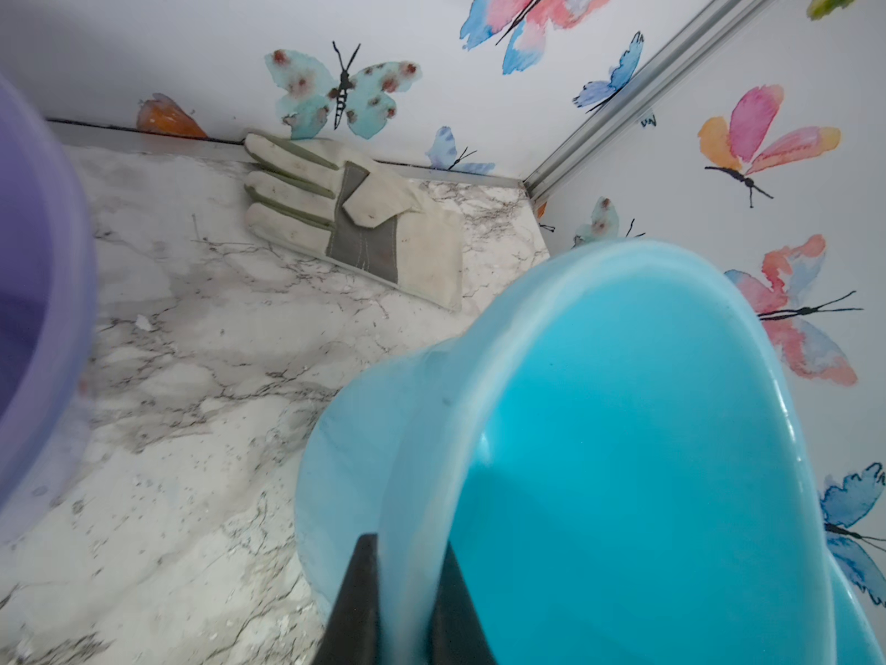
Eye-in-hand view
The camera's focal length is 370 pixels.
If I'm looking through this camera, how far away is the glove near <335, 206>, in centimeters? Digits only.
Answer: 37.6
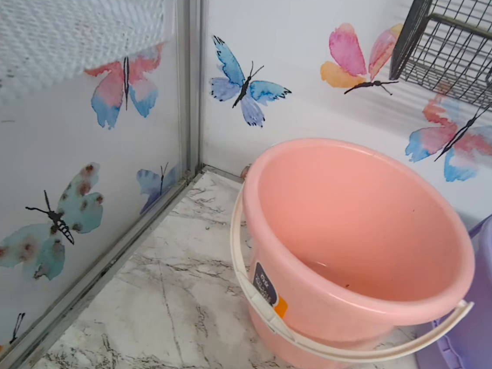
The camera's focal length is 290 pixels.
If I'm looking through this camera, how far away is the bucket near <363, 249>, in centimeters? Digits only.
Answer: 38.2
